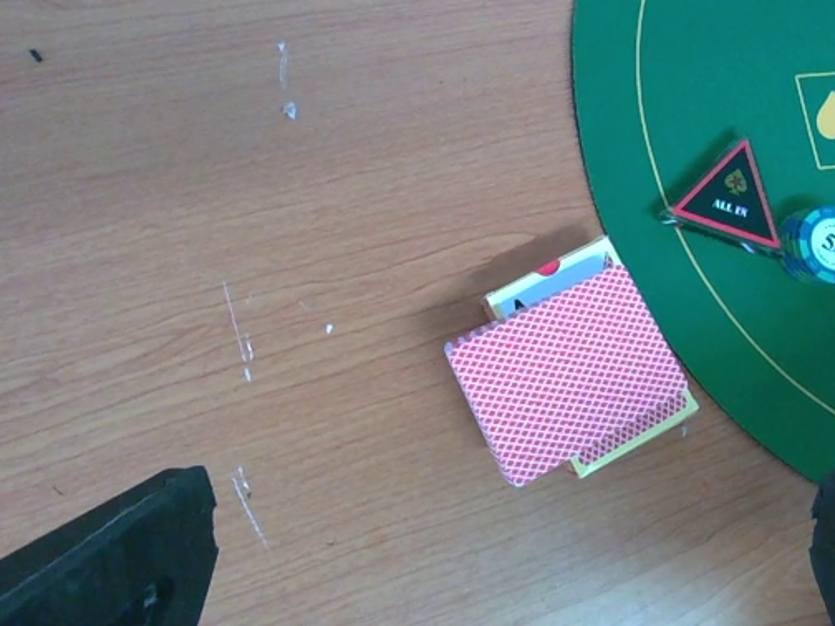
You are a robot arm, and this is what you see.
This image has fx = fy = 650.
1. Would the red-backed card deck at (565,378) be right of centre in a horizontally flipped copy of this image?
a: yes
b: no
b: no
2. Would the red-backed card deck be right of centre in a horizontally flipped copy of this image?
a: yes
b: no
b: no
